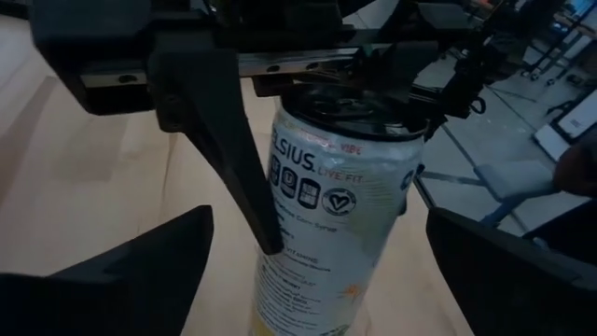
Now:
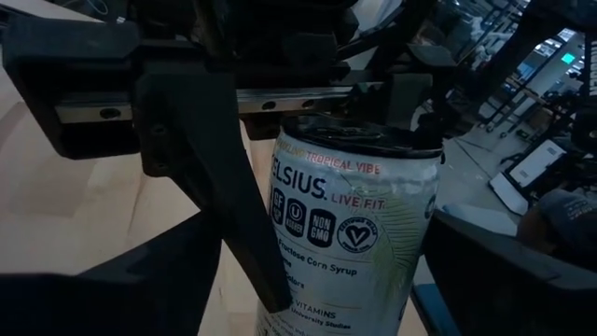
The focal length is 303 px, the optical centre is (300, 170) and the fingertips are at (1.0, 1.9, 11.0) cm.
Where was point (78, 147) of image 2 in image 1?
[101, 104]
